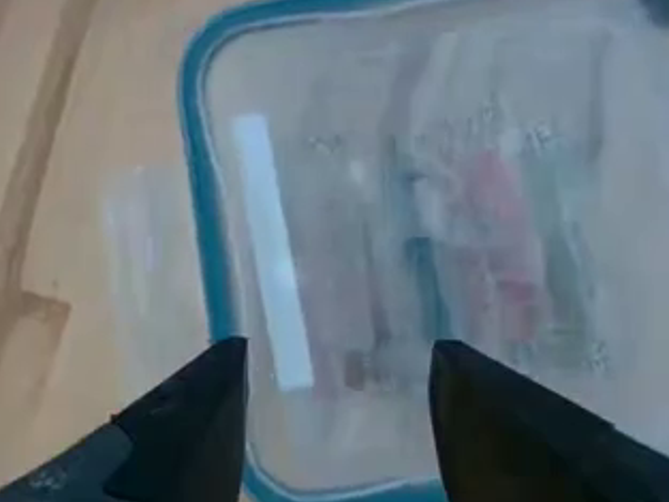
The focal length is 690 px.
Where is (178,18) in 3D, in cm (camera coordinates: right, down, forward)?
(-7.6, -11.4, 33.2)

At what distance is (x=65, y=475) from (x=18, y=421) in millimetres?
264

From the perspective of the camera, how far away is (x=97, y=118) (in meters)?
0.320

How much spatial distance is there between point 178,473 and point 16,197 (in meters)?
0.283

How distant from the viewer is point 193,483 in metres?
0.062

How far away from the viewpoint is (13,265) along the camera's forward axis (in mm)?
304

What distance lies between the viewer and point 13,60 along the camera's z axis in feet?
1.051

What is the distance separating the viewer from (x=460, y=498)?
96 mm

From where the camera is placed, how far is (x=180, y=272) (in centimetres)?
31.2

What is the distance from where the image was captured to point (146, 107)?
32.3 cm

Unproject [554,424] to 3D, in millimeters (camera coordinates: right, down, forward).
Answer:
(24, 19, 77)

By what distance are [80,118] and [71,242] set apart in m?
0.060

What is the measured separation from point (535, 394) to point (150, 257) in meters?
0.251

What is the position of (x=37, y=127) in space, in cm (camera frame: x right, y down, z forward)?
(-14.1, -5.9, 31.6)

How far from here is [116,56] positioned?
32.6cm

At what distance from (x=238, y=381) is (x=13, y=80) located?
28.7 centimetres

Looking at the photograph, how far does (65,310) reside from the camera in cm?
30.3
